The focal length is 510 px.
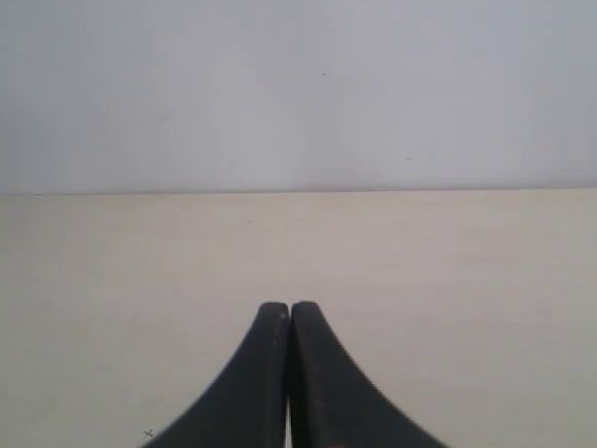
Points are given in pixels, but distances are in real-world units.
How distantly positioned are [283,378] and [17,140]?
841mm

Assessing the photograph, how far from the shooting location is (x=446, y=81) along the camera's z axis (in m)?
0.573

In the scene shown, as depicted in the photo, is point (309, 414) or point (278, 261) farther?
point (278, 261)

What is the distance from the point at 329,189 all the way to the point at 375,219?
0.352 feet

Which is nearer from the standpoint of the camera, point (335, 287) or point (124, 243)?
point (335, 287)

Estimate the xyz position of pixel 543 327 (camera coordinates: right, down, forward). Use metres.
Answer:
(0.207, 0.087, 0.444)

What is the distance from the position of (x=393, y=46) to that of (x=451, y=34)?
6.2 cm

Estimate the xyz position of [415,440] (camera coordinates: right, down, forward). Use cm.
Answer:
(1.5, 2.8, 6.8)

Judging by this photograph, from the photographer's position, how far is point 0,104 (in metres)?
0.754

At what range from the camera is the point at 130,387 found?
0.469 meters

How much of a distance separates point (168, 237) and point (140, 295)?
111 mm

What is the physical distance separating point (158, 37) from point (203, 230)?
9.89 inches

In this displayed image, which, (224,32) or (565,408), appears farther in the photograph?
(224,32)

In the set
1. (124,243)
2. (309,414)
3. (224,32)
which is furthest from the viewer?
(124,243)

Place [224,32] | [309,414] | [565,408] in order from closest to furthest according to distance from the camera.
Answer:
[309,414] < [565,408] < [224,32]

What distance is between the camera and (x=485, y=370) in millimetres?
419

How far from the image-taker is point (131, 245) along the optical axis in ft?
2.202

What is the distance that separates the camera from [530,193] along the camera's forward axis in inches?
23.90

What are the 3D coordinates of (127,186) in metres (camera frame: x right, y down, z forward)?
(-0.270, -0.059, 0.795)

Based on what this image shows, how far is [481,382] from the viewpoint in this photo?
1.349 ft

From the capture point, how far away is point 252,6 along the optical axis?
0.573 m

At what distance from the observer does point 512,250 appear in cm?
53.1

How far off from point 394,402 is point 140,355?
0.806ft
